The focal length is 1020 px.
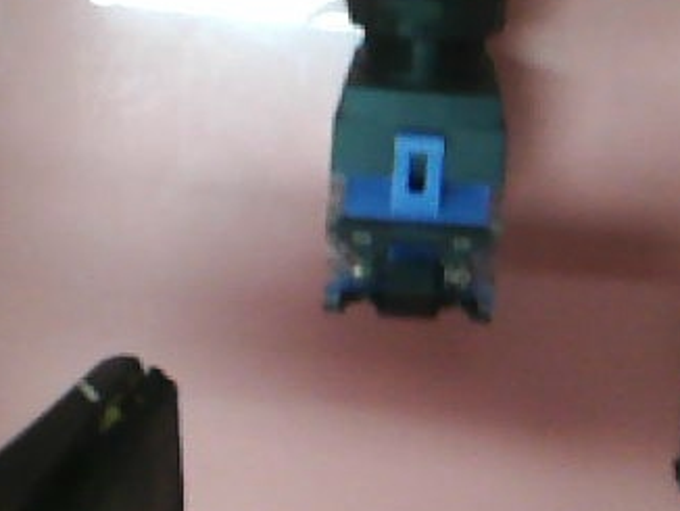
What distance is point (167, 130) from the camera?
0.207 metres

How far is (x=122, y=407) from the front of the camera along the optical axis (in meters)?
0.102

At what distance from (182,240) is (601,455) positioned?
0.322 feet

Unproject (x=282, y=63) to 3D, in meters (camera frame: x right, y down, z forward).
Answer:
(-0.011, -0.038, 0.203)

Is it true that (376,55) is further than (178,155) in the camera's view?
No

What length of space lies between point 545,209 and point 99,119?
9.2 cm

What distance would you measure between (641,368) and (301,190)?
3.13 inches

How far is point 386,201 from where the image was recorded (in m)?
0.171

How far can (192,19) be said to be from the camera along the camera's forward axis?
0.661ft

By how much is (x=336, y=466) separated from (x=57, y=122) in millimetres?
91

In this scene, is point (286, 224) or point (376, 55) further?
point (286, 224)

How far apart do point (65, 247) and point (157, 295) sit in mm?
21

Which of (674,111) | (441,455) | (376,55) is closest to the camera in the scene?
(376,55)

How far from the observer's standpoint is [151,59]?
204mm

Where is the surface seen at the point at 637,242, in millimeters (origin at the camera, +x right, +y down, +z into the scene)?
(61, -2, 207)

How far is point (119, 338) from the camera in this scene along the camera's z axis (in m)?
0.219

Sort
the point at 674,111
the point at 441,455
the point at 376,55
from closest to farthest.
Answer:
the point at 376,55 < the point at 674,111 < the point at 441,455

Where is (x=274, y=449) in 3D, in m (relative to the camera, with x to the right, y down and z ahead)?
(-0.014, 0.040, 0.223)

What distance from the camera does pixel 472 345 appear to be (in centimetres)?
21.5

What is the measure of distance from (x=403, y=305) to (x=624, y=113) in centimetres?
6.4

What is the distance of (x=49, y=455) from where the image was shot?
0.094 m

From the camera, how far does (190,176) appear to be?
20.9 centimetres
